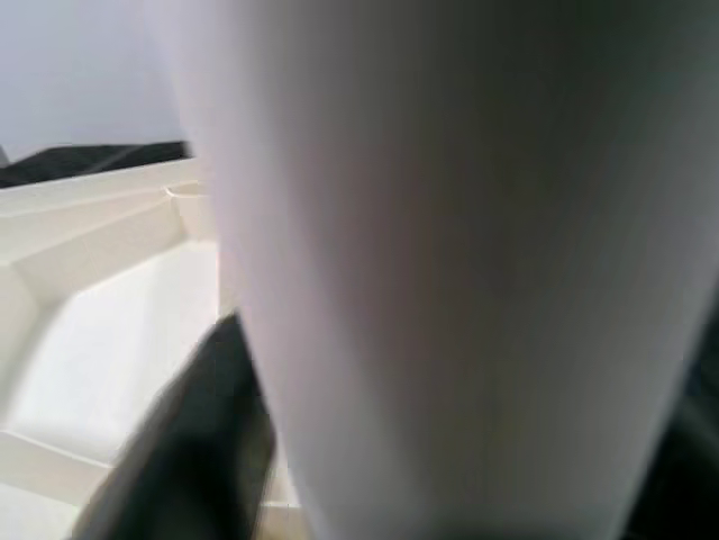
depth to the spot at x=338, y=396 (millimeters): 67
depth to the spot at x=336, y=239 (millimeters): 59
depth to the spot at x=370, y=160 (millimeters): 54
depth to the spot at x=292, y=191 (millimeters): 60
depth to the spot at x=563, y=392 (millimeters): 62
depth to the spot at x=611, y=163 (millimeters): 55
